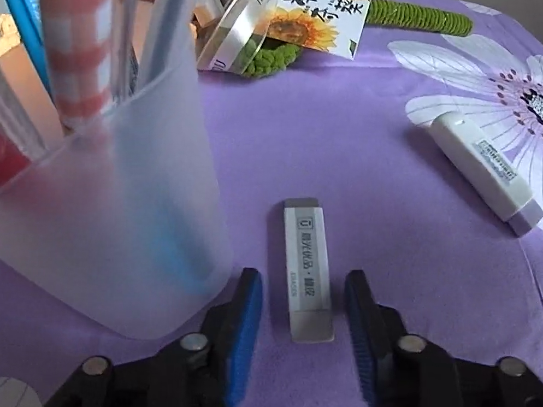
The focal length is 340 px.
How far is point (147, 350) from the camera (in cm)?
10.8
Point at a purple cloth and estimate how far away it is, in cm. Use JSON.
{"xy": [415, 275], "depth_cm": 13.4}
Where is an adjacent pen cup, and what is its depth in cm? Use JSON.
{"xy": [99, 220], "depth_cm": 5.7}
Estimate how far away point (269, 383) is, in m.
0.105
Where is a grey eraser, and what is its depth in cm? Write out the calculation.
Location: (307, 269)
Endpoints: (285, 272), (328, 269)
Size in pixels = √((328 - 285)² + (272 - 269)²) = 43 px
Real size ≈ 1.6 cm
Distance = focal length × real size / size in pixels = 340 × 1.6 / 43 = 12.7 cm
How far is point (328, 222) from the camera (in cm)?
14.7
